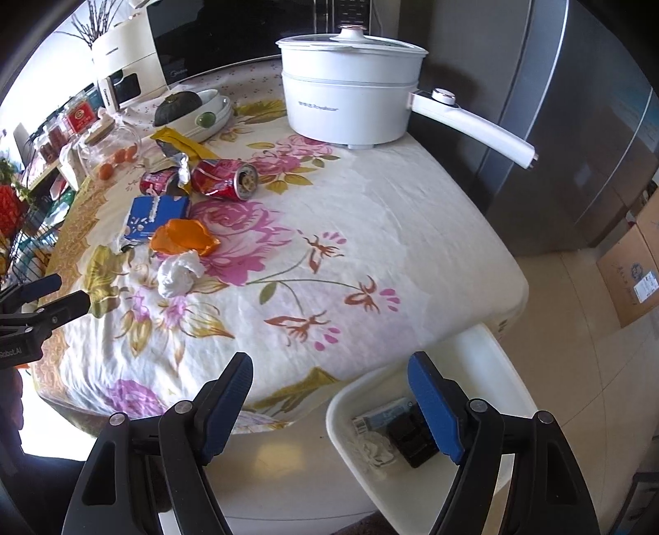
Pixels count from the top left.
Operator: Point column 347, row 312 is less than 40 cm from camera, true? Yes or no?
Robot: Yes.
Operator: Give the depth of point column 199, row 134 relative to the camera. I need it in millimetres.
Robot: Roughly 354 mm.
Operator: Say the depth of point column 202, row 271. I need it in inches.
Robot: 8.8 in.
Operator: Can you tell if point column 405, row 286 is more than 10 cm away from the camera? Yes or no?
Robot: Yes.
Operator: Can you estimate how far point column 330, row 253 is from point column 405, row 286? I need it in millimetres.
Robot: Approximately 83 mm.
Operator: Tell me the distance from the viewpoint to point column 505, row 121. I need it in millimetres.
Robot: The camera is 274 mm from point column 505, row 121.
